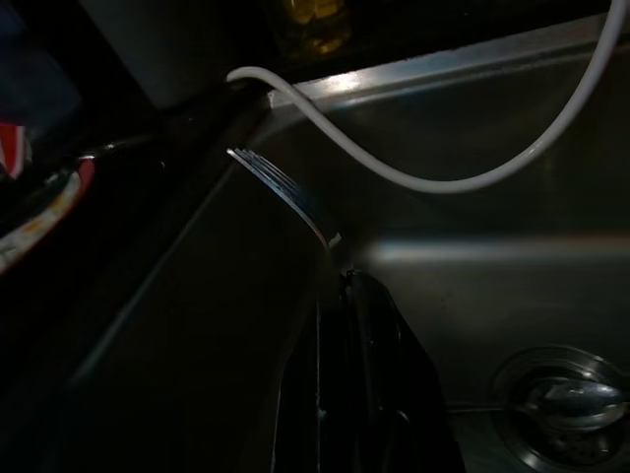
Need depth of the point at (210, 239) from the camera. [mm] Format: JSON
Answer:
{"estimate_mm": 306}
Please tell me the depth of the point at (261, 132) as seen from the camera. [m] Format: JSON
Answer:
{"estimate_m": 0.367}
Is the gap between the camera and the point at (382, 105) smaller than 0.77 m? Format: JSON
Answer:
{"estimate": true}
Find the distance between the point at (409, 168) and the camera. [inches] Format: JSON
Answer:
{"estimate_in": 14.7}
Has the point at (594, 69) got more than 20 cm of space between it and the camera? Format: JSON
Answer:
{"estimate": true}
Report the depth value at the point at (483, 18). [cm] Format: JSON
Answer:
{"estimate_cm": 31.1}
